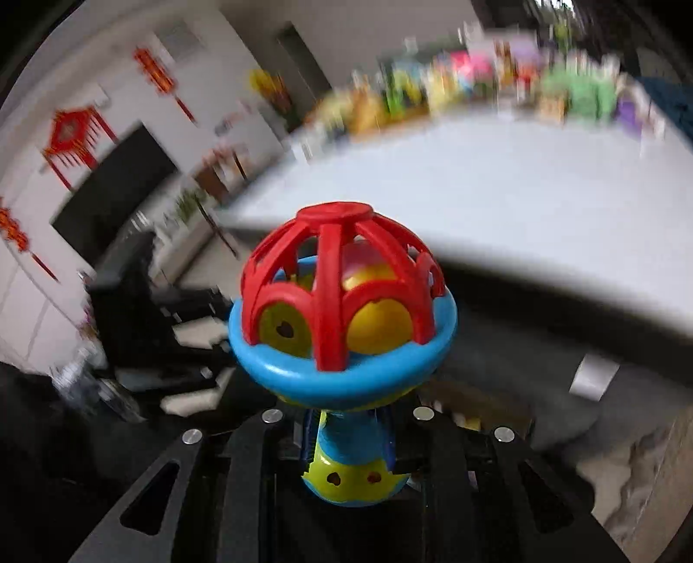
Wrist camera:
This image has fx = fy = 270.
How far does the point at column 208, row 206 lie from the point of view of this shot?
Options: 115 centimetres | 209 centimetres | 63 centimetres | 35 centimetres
209 centimetres
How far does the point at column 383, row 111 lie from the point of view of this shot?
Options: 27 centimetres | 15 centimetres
27 centimetres
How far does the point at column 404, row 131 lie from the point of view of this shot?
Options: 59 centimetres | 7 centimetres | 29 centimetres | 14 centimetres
29 centimetres
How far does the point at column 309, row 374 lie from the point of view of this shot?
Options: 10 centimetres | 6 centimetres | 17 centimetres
6 centimetres
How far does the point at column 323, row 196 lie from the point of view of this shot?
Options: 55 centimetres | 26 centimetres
26 centimetres
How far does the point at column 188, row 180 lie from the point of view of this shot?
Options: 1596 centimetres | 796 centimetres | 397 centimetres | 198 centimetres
198 centimetres
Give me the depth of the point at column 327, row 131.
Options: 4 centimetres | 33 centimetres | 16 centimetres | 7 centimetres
33 centimetres
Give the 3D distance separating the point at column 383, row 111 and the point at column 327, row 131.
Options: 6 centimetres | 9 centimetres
9 centimetres
